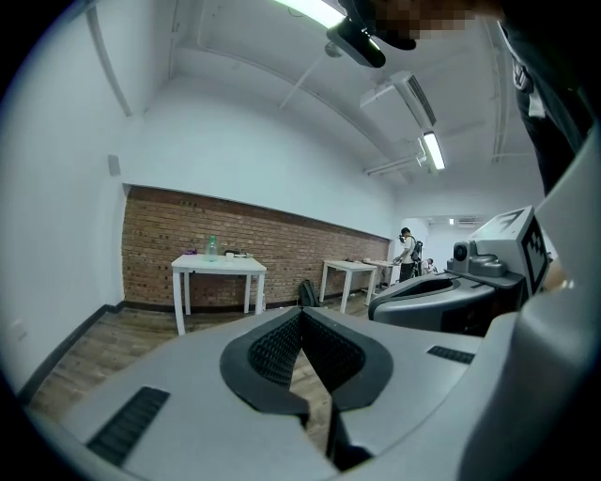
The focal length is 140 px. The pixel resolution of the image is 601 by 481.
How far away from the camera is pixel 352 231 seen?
2902 mm

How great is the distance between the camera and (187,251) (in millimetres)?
1396

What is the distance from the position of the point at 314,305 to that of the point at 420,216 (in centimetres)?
372.6

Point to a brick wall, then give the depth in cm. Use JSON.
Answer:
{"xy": [281, 245], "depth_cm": 204.4}

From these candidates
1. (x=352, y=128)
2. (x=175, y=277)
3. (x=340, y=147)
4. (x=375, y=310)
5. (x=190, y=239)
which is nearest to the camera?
(x=375, y=310)

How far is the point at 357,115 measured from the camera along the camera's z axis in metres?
1.860

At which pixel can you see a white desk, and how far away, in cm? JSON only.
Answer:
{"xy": [221, 265], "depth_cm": 115.0}

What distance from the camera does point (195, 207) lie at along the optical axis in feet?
4.686

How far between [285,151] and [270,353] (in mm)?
2231

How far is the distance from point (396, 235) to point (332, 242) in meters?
2.549

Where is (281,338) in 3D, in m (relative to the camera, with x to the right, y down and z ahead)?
(-0.012, 0.060, 0.075)

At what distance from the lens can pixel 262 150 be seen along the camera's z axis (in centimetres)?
167.8

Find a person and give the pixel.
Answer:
(408,253)

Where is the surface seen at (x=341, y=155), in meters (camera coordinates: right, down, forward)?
(0.795, -1.634, 2.477)

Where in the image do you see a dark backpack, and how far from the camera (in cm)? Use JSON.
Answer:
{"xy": [305, 293], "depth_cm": 213.9}

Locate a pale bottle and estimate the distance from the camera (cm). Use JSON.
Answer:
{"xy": [213, 247], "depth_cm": 120.1}

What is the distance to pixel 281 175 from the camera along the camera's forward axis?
184.4 cm

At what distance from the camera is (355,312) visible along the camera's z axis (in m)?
2.118

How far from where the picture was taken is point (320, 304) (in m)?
2.296

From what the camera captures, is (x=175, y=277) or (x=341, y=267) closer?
(x=175, y=277)

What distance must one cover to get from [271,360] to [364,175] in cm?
353.8

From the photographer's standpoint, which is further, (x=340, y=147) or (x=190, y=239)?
(x=340, y=147)
